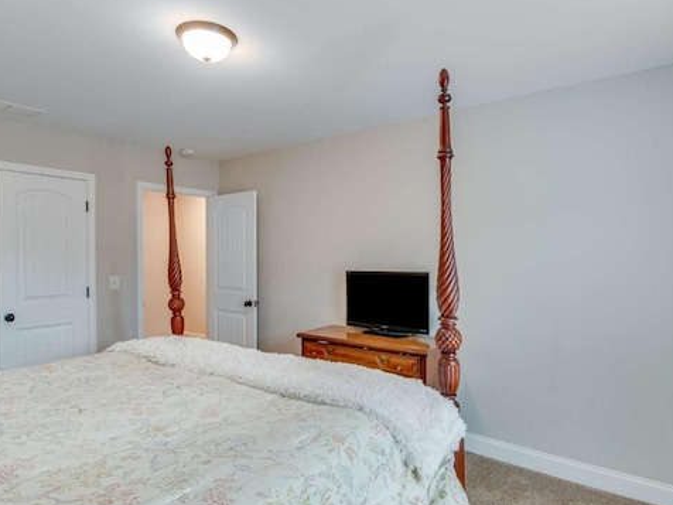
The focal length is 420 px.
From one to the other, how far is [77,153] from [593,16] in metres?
3.78

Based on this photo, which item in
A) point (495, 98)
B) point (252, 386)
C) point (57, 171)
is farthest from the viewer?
point (57, 171)

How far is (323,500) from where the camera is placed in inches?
41.3

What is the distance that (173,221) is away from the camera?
3226 mm

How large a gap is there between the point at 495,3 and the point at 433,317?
6.57ft

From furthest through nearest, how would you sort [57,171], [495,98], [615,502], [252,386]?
1. [57,171]
2. [495,98]
3. [615,502]
4. [252,386]

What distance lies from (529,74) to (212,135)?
2.53 meters

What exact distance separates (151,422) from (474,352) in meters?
2.23

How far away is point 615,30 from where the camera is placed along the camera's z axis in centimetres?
196

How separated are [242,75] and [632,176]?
233 cm

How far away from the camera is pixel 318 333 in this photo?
3.32 metres

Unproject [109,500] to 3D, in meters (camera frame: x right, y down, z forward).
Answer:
(-0.47, 0.52, 0.90)

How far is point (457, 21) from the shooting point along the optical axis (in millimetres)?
1914

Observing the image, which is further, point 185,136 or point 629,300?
point 185,136

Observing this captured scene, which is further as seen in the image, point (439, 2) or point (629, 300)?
point (629, 300)

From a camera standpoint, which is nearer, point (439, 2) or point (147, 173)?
point (439, 2)

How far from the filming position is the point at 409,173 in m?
3.28

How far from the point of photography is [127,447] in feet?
3.85

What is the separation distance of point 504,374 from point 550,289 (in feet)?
2.16

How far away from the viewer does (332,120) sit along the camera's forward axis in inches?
131

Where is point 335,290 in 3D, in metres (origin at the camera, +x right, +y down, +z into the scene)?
(0.00, 0.34, 3.75)

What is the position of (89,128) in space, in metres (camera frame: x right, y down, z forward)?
(-1.98, -1.00, 3.52)

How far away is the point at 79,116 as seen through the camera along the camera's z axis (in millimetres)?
3240
